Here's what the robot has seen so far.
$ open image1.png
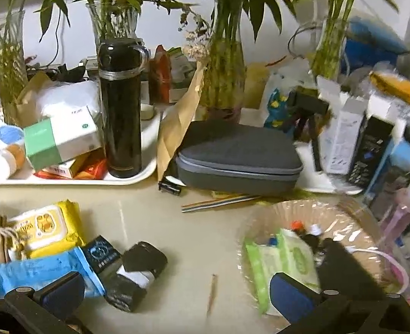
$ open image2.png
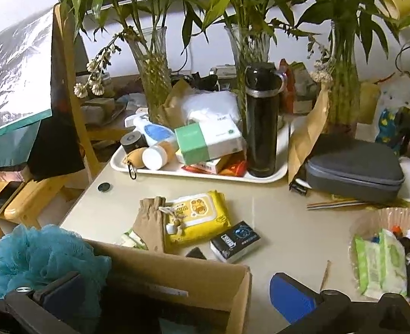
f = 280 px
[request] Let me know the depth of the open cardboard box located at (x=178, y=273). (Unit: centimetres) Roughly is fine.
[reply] 29 centimeters.
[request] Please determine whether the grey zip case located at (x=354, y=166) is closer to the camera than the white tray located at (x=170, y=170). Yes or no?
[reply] Yes.
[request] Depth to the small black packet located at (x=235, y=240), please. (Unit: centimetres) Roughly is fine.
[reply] 46 centimeters.
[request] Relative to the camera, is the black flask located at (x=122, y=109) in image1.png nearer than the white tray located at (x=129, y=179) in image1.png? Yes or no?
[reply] Yes.
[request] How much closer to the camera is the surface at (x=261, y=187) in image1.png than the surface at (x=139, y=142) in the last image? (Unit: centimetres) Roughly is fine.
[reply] 26 centimeters.
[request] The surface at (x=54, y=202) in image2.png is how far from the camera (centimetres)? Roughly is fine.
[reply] 85 centimeters.
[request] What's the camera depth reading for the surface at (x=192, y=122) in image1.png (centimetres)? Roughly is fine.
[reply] 53 centimeters.
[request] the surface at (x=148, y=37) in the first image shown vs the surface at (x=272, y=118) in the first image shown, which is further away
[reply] The surface at (x=148, y=37) in the first image shown.
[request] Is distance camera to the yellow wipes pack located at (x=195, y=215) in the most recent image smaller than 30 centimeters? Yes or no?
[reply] No.
